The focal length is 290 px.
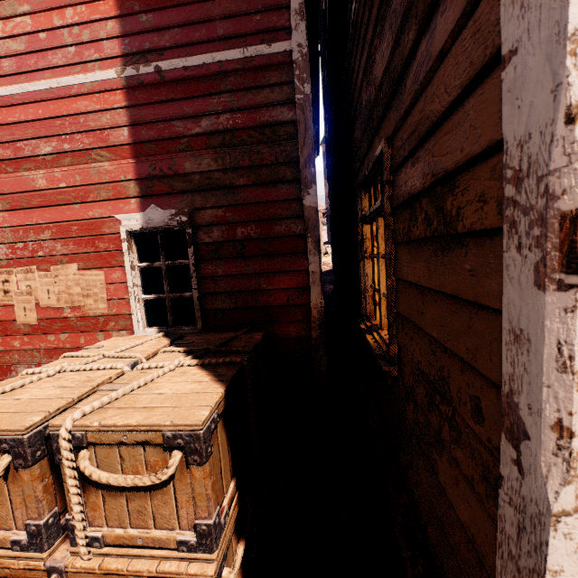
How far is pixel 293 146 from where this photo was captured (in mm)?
3377

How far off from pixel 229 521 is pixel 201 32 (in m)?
4.79

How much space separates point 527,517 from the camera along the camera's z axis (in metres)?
0.68

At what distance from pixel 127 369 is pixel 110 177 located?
253cm

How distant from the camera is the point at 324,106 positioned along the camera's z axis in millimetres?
10961

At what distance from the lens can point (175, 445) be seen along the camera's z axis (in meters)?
1.67

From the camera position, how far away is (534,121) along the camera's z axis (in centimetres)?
59

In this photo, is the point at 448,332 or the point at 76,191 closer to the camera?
the point at 448,332

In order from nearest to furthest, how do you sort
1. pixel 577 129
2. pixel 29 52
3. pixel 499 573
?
pixel 577 129, pixel 499 573, pixel 29 52

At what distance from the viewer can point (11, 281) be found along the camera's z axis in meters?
3.98

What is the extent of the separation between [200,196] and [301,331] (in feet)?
6.91

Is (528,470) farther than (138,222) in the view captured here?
No

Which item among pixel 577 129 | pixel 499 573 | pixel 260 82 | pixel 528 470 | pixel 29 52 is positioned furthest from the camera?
pixel 29 52

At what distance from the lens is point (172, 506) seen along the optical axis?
177 cm

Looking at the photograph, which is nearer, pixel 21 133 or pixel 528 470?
pixel 528 470

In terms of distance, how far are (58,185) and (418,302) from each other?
4.54 m

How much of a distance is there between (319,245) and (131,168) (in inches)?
100

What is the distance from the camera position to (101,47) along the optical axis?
3490 millimetres

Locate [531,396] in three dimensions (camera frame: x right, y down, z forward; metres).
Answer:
(0.54, 0.24, 0.65)

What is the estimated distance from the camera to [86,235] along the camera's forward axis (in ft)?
12.5

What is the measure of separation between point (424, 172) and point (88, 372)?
2.98 m

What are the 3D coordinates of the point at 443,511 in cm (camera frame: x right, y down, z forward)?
(68, 98, 127)

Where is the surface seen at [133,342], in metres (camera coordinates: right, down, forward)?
(-1.85, 0.64, 3.44)
